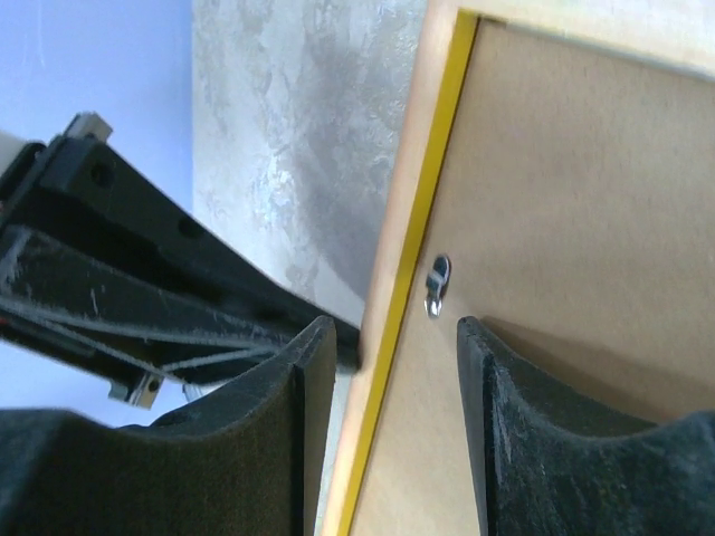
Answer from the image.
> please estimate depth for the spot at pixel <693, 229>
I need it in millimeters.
93 mm
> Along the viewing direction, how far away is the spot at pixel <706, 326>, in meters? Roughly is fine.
0.09 m
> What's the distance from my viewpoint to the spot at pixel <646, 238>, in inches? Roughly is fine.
4 in
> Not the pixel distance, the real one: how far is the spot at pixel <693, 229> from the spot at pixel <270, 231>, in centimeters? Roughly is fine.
27 cm
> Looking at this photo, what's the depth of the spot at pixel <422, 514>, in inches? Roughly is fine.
8 in
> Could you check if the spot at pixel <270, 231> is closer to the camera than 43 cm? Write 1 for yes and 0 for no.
1
